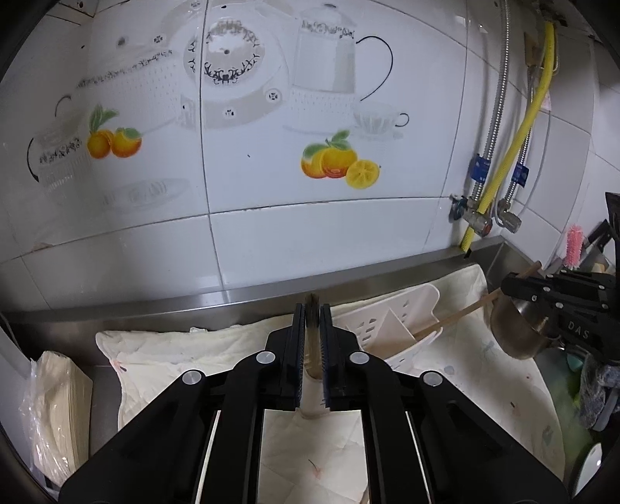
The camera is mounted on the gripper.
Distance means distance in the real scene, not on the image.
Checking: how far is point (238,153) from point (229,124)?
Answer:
approx 3.1 cm
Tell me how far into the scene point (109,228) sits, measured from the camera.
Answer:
That's 19.3 cm.
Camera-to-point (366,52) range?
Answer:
Maybe 18.0 cm.
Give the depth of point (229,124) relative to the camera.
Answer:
Around 18.9 cm.
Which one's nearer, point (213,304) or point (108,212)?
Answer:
That's point (108,212).
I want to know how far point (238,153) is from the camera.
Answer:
The camera is 20.9 cm from point (238,153).
